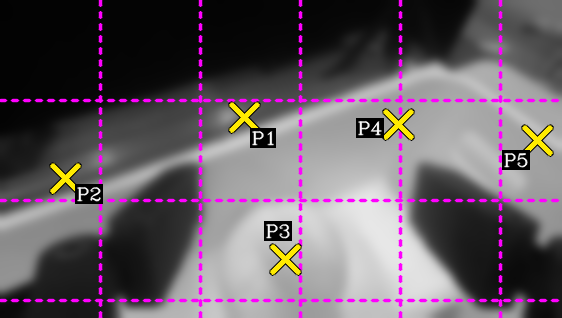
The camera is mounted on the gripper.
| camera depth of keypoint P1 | 118.0 centimetres |
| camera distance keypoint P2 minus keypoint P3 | 90.5 centimetres |
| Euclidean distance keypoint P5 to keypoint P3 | 12.7 centimetres |
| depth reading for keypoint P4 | 17.6 centimetres |
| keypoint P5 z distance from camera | 13.1 centimetres |
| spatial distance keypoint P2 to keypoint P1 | 69.2 centimetres |
